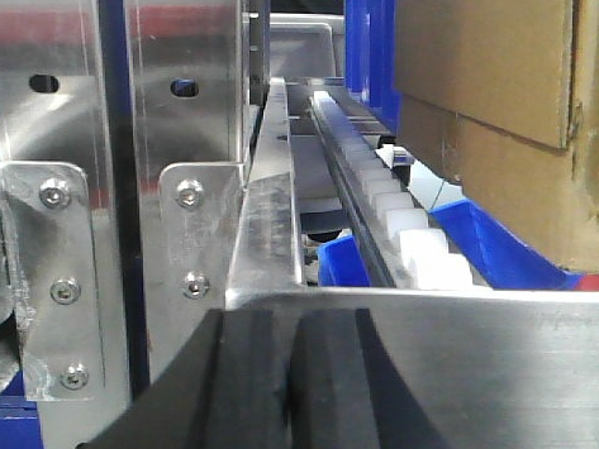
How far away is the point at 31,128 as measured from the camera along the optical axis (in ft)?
0.86

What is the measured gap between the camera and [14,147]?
254mm

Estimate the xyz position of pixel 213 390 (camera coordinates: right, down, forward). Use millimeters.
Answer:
(-12, 22, 87)

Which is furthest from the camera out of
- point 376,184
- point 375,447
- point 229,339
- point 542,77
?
point 376,184

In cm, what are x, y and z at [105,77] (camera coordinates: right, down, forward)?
(-8.5, -6.4, 27.0)

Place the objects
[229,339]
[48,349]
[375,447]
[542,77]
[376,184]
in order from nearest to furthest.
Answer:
[375,447] < [229,339] < [542,77] < [48,349] < [376,184]

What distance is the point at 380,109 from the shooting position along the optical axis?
2.167ft

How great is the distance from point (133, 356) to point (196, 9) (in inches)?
7.30

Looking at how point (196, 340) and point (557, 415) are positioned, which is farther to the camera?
point (557, 415)

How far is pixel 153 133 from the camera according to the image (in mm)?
275

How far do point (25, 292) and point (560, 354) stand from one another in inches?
9.16

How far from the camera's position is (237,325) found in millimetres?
100

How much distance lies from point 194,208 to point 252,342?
20.3cm

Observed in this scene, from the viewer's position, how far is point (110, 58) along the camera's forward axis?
0.27 meters

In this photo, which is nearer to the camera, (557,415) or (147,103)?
(557,415)

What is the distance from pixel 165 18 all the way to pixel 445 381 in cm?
17.4

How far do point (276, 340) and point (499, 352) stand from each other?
0.09m

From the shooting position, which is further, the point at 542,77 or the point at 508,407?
the point at 542,77

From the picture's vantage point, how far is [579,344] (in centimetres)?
17.3

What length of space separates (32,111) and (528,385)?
0.21m

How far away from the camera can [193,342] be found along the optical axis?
9.7cm

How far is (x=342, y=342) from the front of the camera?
0.323ft

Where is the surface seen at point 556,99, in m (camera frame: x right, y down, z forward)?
(0.101, -0.049, 0.252)
